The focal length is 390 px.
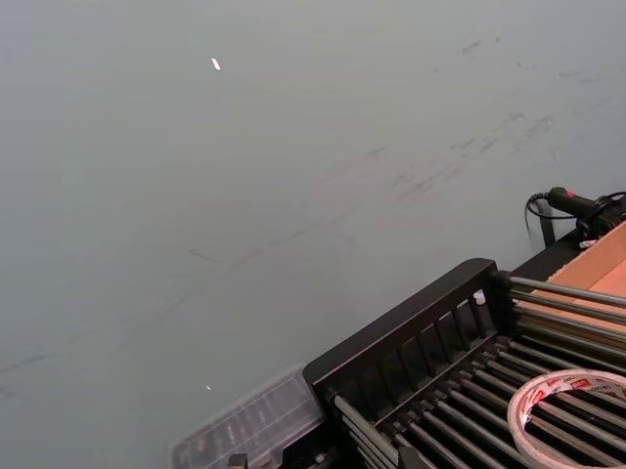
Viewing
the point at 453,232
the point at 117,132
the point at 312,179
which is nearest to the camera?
the point at 117,132

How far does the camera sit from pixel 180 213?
0.40 metres

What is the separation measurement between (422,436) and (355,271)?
0.20m

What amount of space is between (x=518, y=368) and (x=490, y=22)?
0.42m

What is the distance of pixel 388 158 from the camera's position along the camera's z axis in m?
0.48

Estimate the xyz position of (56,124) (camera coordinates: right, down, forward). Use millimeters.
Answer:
(-236, -100, 349)

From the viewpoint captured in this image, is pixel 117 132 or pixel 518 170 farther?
pixel 518 170

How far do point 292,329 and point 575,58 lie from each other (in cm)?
56.5

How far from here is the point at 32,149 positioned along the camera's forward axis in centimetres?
34.8

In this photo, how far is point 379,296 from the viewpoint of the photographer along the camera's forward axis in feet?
1.68

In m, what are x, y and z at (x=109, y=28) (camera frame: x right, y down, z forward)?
(-0.184, -0.184, 0.342)

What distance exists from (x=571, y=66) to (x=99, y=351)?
72.8 cm

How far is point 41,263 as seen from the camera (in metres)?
0.37

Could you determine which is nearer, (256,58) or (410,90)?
(256,58)

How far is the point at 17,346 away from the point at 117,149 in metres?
0.22

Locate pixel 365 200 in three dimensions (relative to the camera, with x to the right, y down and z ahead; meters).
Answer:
(0.060, -0.041, 0.476)

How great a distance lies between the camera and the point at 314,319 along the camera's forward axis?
48.4cm

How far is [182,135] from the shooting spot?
38.4 cm

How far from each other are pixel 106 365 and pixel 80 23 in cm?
33.3

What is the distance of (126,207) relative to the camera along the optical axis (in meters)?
0.38

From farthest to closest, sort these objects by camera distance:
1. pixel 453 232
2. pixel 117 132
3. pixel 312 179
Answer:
1. pixel 453 232
2. pixel 312 179
3. pixel 117 132

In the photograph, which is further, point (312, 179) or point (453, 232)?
point (453, 232)

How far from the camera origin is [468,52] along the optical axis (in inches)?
19.12
